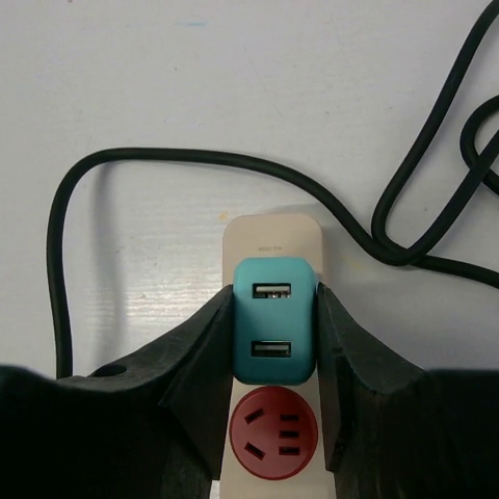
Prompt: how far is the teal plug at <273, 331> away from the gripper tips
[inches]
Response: About 0.8 in

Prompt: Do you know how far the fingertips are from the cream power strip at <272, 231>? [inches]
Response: About 1.5 in

